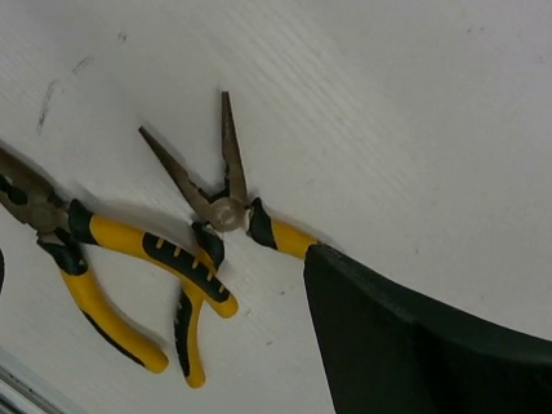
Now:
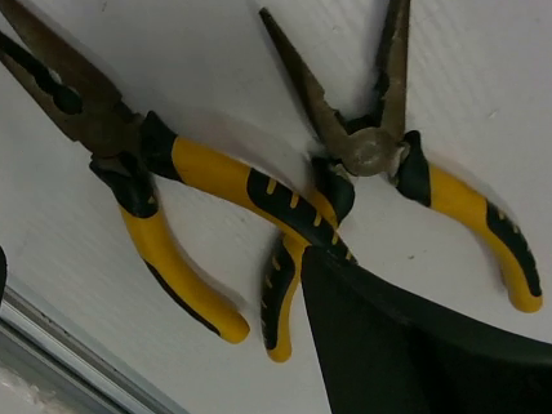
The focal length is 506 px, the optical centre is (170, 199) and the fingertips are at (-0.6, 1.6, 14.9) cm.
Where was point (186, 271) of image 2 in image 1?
[114, 317]
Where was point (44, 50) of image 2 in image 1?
[0, 164]
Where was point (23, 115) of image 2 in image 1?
out of view
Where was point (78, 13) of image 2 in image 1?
[22, 138]
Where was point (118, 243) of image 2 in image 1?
[61, 299]
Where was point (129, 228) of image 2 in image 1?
[67, 285]
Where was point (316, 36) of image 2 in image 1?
[179, 143]
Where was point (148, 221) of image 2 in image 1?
[81, 277]
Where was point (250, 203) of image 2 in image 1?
[146, 255]
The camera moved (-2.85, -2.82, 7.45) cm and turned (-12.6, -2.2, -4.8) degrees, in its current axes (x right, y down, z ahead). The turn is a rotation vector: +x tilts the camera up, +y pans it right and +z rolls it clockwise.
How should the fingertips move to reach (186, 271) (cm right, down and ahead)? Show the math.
In image 1: (114, 317)
Lens distortion: small
Corrected for the turn = (114, 317) rotated by (12.6, 2.2, 4.8) degrees = (130, 199)
Shift in y = 199 − 271 = -72 px
Pixels from centre = 199 − 199 = 0 px
Depth = (focal length × move down − pixels from centre × move ahead) ÷ shift = (506 × (-2.82) − 0 × 7.45) ÷ (-72) = (-1426.92 − 0) ÷ (-72) = -1426.92 ÷ (-72) = 19.8 cm
Right of the camera = (x − centre x) × depth ÷ focal length = (186 − 170) × 19.8 ÷ 506 = 0.6 cm
Down from the camera = (y − centre y) × depth ÷ focal length = (271 − 199) × 19.8 ÷ 506 = 2.8 cm
Offset = (right, down, depth) − fingertips = (0.6, 2.8, 19.8) − (-0.6, 1.6, 14.9) = (1.2, 1.2, 4.9) cm
Between the fingers? no
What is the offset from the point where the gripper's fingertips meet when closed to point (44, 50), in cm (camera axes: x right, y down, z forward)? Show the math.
In image 1: (0, 164)
Lens distortion: small
Corrected for the turn = (0, 164) rotated by (12.6, 2.2, 4.8) degrees = (23, 36)
Shift in x = 23 − 44 = -21 px
Pixels from centre = 23 − 170 = -147 px
Depth = (focal length × move right − pixels from centre × move ahead) ÷ shift = (506 × (-2.85) − (-147) × 7.45) ÷ (-21) = (-1442.1 − (-1095.15)) ÷ (-21) = -346.95 ÷ (-21) = 16.5 cm
Right of the camera = (x − centre x) × depth ÷ focal length = (44 − 170) × 16.5 ÷ 506 = -4.1 cm
Down from the camera = (y − centre y) × depth ÷ focal length = (50 − 199) × 16.5 ÷ 506 = -4.9 cm
Offset = (right, down, depth) − fingertips = (-4.1, -4.9, 16.5) − (-0.6, 1.6, 14.9) = (-3.5, -6.5, 1.6) cm
Between the fingers? no
